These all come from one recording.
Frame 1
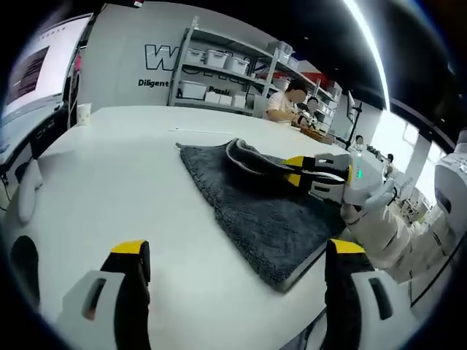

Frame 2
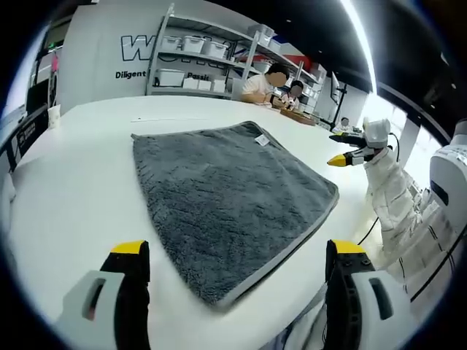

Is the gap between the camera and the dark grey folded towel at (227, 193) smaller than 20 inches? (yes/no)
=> yes
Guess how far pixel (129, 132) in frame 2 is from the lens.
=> 12.9 inches
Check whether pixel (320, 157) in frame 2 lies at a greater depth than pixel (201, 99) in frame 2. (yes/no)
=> no
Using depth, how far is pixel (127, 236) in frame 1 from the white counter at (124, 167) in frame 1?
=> 6.4 inches
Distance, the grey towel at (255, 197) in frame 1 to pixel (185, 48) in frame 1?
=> 86.9 inches
